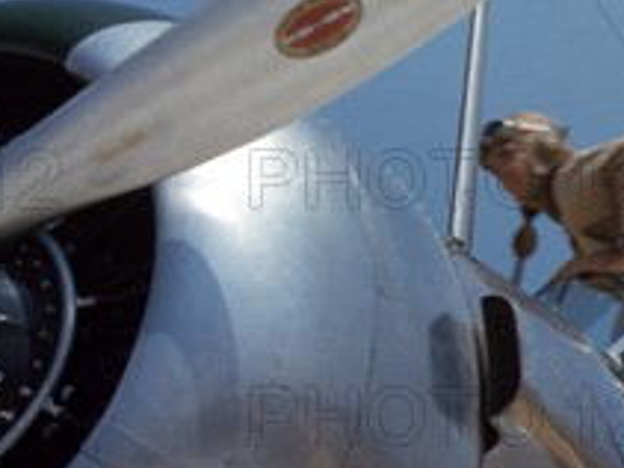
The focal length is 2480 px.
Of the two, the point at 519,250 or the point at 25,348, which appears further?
the point at 519,250

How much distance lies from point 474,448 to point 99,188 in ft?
2.75

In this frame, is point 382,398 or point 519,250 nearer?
point 382,398

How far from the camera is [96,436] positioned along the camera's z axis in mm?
4185

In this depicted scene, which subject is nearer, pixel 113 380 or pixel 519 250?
pixel 113 380

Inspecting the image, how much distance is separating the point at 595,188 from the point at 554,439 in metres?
1.32

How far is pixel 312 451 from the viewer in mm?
4277

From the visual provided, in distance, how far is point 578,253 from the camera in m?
6.26

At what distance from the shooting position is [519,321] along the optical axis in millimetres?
4912

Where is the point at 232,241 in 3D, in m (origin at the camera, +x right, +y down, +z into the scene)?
(-0.14, 0.01, 4.38)

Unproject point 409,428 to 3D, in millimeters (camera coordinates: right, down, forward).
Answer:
(173, 345, 4426)

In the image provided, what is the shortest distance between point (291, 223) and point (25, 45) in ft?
2.31

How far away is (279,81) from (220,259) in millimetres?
332

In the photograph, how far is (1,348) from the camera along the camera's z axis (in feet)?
14.6

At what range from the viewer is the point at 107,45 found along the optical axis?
466cm

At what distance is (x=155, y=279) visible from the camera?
4343 millimetres

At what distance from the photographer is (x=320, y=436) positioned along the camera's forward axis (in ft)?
14.1

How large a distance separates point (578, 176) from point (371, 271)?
1.68 metres

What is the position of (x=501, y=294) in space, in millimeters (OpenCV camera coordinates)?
(378, 122, 4966)

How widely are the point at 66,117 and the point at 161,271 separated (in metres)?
0.33

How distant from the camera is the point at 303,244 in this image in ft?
14.5
